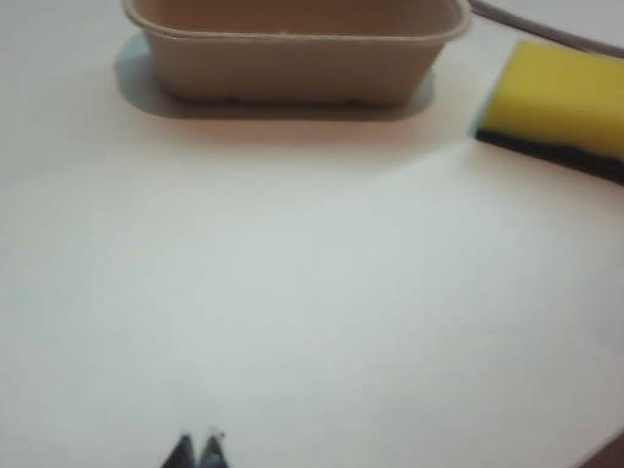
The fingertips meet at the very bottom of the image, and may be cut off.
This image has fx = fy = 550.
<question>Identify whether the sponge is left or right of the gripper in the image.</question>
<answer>right</answer>
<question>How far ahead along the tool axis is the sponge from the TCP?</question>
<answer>20.2 centimetres</answer>
